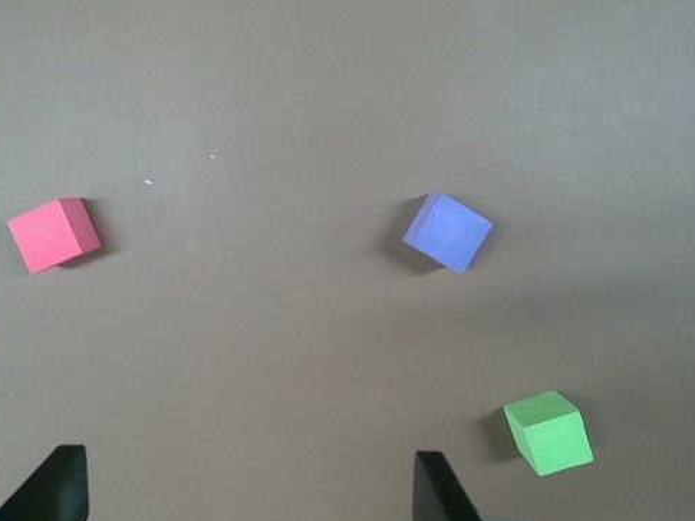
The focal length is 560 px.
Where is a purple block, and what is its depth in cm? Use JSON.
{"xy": [448, 233], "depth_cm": 55.6}
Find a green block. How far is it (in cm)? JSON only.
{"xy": [547, 426], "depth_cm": 58.1}
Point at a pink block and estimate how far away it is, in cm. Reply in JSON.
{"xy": [56, 233], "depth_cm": 56.1}
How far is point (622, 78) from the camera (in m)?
0.588
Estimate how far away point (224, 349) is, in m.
0.637
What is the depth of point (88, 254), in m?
0.624
